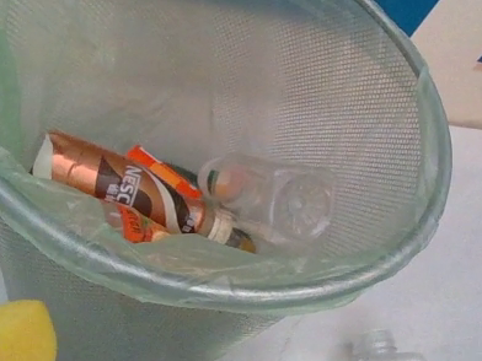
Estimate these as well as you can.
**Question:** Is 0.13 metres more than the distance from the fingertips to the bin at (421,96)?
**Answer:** no

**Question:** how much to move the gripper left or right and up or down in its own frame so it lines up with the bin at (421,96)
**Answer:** 0.078 metres right, 0.028 metres down

